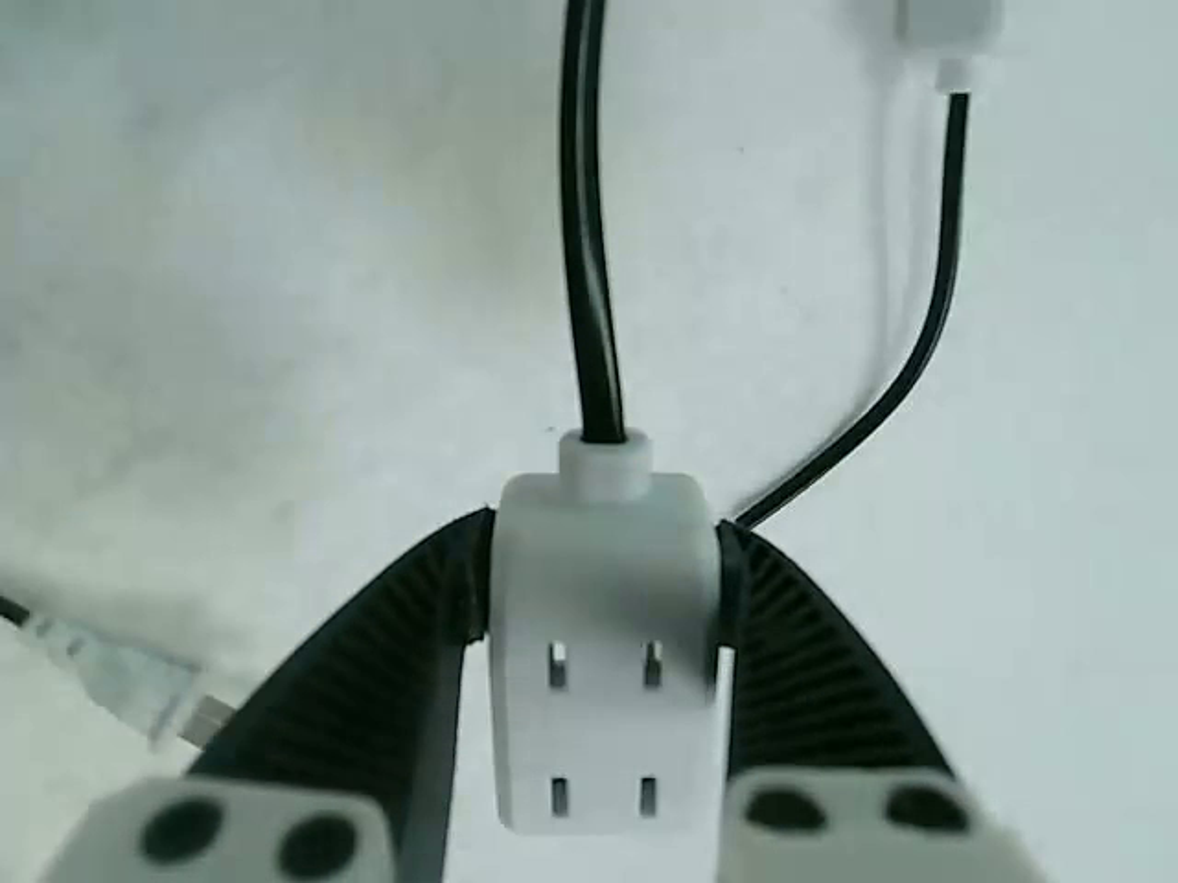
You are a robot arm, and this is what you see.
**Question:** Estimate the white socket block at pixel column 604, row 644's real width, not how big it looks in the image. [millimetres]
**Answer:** 32

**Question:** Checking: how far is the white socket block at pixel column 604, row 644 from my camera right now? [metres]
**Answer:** 0.117

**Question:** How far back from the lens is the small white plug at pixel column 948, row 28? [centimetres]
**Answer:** 18.7

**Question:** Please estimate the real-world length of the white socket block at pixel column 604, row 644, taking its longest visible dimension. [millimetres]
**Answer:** 59

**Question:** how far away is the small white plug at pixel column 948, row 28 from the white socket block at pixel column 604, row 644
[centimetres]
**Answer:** 16.0

